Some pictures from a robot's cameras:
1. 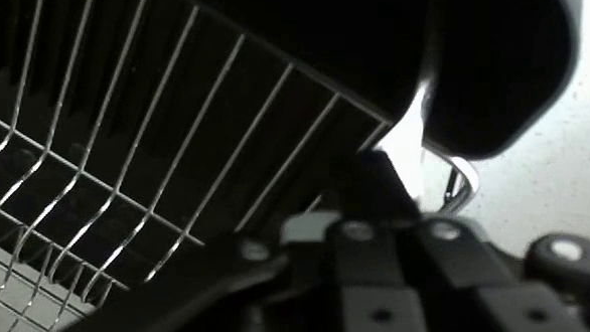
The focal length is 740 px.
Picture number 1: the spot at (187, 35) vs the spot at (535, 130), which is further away The spot at (535, 130)
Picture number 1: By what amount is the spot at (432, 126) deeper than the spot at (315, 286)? 0.081 m
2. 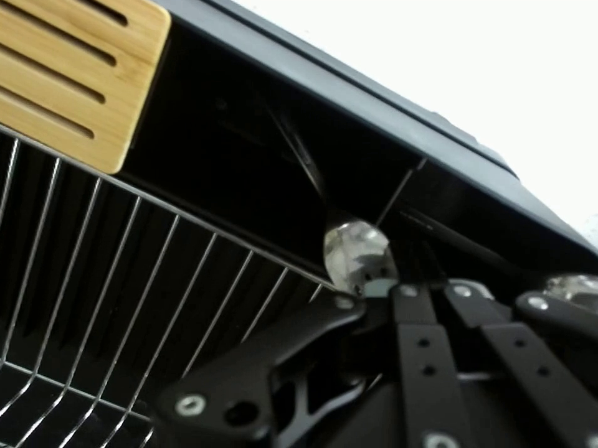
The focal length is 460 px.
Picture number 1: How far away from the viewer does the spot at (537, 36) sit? 0.181 m
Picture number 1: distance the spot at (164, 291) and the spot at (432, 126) 0.115 m
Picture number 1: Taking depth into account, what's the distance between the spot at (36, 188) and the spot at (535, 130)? 0.309 m
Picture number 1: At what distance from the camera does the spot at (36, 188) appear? 0.475 m
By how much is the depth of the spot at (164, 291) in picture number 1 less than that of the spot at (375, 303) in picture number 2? 0.021 m
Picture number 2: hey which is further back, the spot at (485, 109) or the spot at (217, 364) The spot at (485, 109)
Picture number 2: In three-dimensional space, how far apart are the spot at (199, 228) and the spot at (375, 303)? 0.185 m
